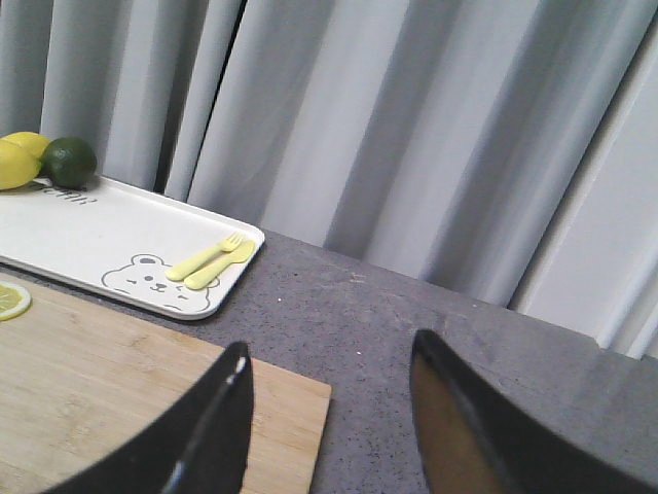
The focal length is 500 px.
(1) Depth reading at the spot at (547,377)? Reply in plain English.
Solution: Somewhere near 61.8 centimeters.
(2) is the spot at (340,359) closer than 70 centimeters to the camera
(Y/N)
Solution: Y
(3) Need the closer of the spot at (574,428) and the spot at (344,179) to the camera. Reply in plain English.
Solution: The spot at (574,428) is closest.
